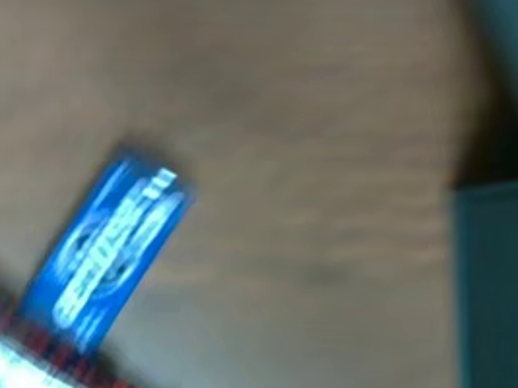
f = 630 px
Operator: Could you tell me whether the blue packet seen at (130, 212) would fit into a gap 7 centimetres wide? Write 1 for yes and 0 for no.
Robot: 1
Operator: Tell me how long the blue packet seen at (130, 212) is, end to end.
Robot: 8.6 centimetres
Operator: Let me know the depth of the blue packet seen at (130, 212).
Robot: 27.3 centimetres
